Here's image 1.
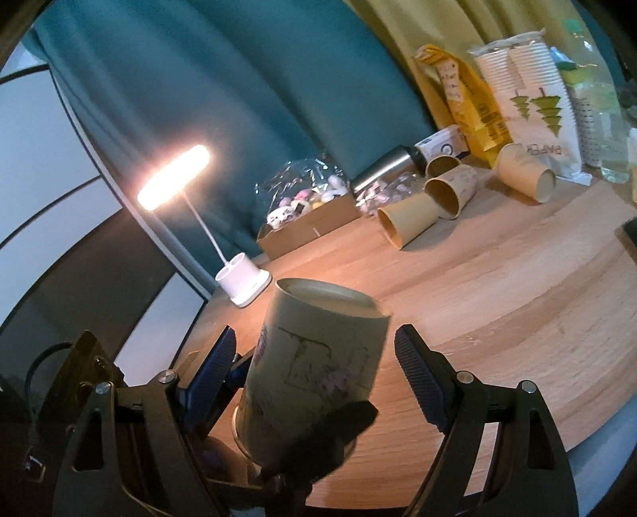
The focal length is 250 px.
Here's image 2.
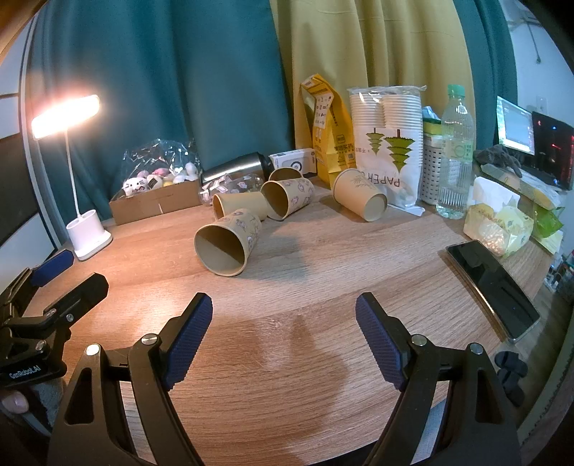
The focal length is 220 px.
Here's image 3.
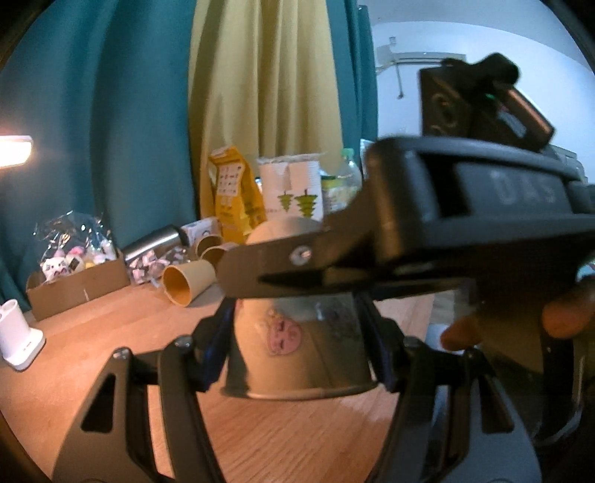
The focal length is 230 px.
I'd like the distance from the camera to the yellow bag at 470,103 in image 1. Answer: The scene depth at the yellow bag at 470,103 in image 1 is 30.9 cm.
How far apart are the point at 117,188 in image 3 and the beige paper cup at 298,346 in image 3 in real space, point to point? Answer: Measured in 3D, the distance from the point at 117,188 in image 3 to the beige paper cup at 298,346 in image 3 is 53.9 cm.
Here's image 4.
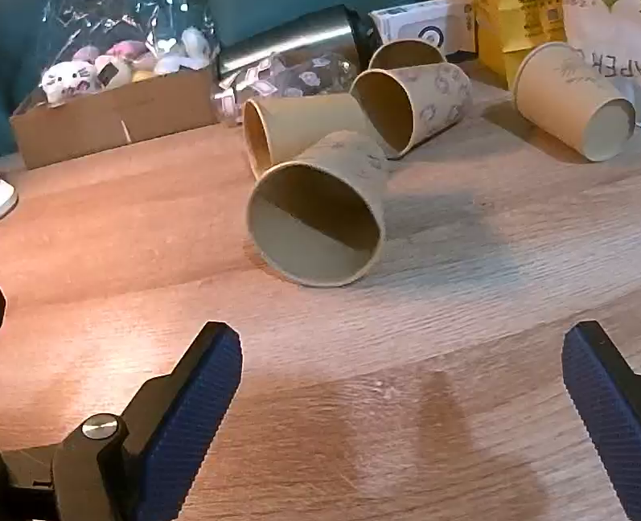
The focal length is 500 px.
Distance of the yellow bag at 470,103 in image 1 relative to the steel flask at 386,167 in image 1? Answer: The Euclidean distance from the steel flask at 386,167 in image 1 to the yellow bag at 470,103 in image 1 measures 23.1 cm.
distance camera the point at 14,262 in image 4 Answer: The point at 14,262 in image 4 lies at roughly 36.0 cm from the camera.
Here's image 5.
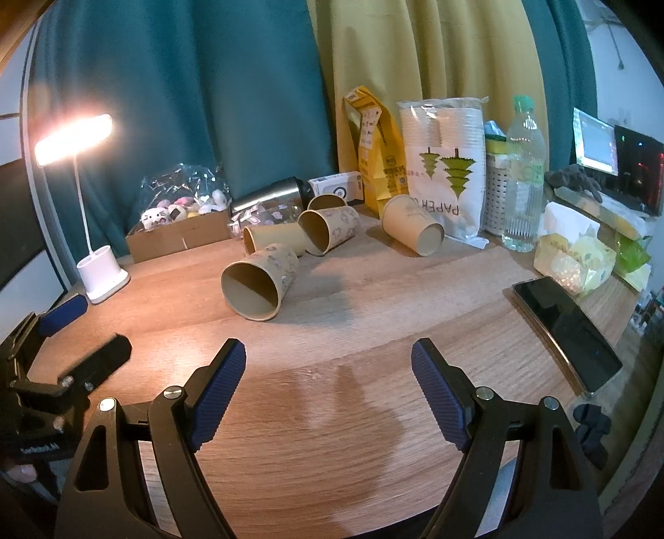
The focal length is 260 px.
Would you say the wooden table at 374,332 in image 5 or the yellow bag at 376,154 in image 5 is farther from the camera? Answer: Between the wooden table at 374,332 in image 5 and the yellow bag at 376,154 in image 5, the more distant from the lens is the yellow bag.
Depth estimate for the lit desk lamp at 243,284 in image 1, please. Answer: The distance from the camera to the lit desk lamp at 243,284 in image 1 is 53.0 cm.
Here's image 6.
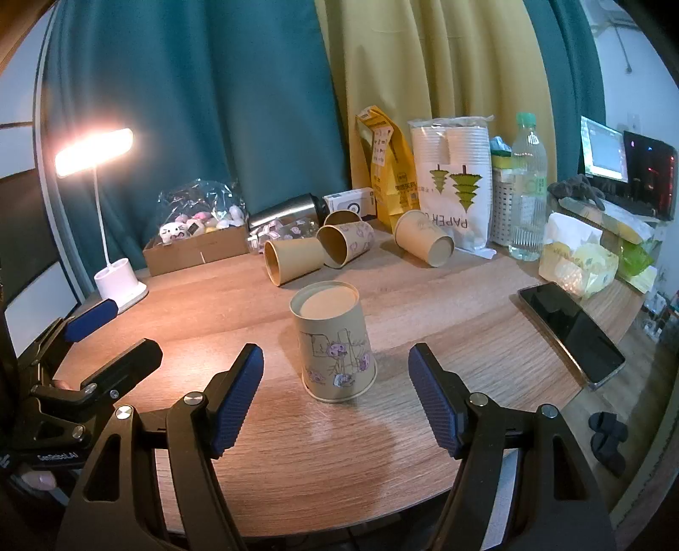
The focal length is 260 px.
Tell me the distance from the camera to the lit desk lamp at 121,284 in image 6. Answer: Along the camera's viewing axis, the lit desk lamp at 121,284 in image 6 is 39.2 cm out.
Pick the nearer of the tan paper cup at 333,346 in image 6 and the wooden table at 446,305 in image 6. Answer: Of the tan paper cup at 333,346 in image 6 and the wooden table at 446,305 in image 6, nearest the camera position is the tan paper cup.
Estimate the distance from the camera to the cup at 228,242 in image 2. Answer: Seen from the camera, the cup at 228,242 in image 2 lies at a depth of 30.3 cm.
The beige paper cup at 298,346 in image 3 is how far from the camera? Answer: The photo places the beige paper cup at 298,346 in image 3 at a depth of 7.9 cm.
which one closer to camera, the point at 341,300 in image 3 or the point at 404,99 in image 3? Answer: Depth-wise, of the point at 341,300 in image 3 and the point at 404,99 in image 3, the nearer is the point at 341,300 in image 3.
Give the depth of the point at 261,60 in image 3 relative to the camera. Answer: As far as I can tell, the point at 261,60 in image 3 is 61.0 cm from the camera.
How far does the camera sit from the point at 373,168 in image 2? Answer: The camera sees the point at 373,168 in image 2 at a depth of 37.7 cm.
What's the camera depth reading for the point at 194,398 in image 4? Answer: The scene depth at the point at 194,398 in image 4 is 9.7 cm.
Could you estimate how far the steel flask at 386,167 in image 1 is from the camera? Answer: Measured from the camera, the steel flask at 386,167 in image 1 is 48.0 cm away.
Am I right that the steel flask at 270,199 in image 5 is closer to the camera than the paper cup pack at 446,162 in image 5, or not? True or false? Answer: False.
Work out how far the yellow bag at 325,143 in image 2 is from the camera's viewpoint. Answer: The yellow bag at 325,143 in image 2 lies at roughly 44.9 cm from the camera.
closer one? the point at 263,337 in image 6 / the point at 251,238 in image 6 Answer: Comparing how far the point at 263,337 in image 6 and the point at 251,238 in image 6 are from the camera, the nearer is the point at 263,337 in image 6.
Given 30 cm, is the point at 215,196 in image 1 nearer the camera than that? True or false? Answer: False.
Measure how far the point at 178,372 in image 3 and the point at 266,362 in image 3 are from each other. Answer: The vector from the point at 178,372 in image 3 to the point at 266,362 in image 3 has a length of 3.3 cm.
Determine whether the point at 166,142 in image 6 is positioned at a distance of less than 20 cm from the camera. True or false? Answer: False.
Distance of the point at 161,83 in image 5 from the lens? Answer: The point at 161,83 in image 5 sits 36.6 cm from the camera.
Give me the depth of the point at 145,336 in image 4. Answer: Measured from the camera, the point at 145,336 in image 4 is 27.0 cm away.
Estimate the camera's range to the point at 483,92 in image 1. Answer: Measured from the camera, the point at 483,92 in image 1 is 27.9 cm away.
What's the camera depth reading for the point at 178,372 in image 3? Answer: The point at 178,372 in image 3 lies at roughly 5.8 cm from the camera.
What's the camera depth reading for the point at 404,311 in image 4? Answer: The camera is separated from the point at 404,311 in image 4 by 24.7 cm.
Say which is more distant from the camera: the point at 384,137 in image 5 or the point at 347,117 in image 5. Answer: Checking the point at 384,137 in image 5 against the point at 347,117 in image 5, the farther from the camera turns out to be the point at 347,117 in image 5.
